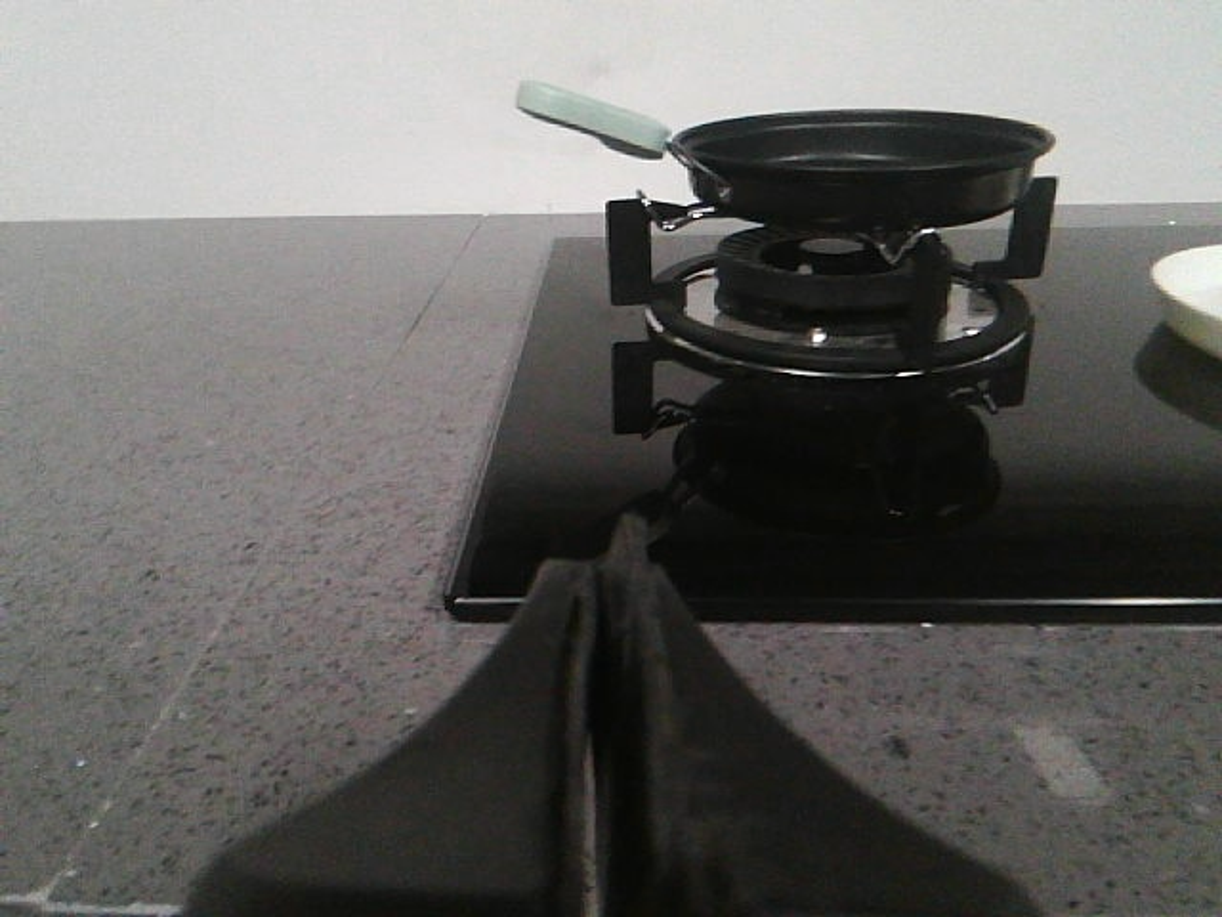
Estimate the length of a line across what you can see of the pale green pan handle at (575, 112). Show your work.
Actual size ≈ 6.3 cm
Opposite edges: (518, 93), (667, 143)
Size in pixels = √((667 − 518)² + (143 − 93)²) = 157 px
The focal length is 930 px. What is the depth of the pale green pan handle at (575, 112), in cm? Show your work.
Depth = focal length × actual size / size in pixels = 930 × 6.3 / 157 = 37.3 cm
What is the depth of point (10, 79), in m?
0.681
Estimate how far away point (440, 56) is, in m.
0.673
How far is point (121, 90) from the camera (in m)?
0.685
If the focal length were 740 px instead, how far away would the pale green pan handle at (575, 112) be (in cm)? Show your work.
Depth = focal length × actual size / size in pixels = 740 × 6.3 / 157 = 29.7 cm
